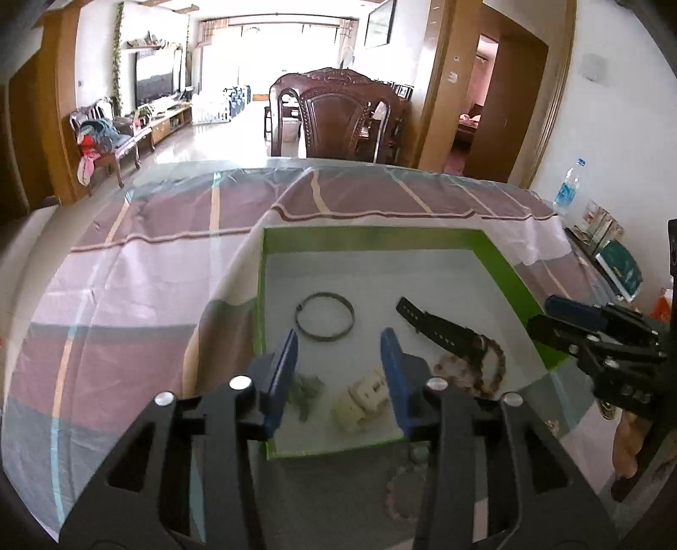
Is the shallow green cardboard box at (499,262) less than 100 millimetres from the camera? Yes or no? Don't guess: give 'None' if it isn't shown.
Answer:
no
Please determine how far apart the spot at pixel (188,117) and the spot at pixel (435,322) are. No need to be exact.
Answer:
around 5040 millimetres
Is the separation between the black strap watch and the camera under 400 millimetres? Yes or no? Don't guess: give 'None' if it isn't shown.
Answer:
yes
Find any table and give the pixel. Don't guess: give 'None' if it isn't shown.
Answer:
(126,270)
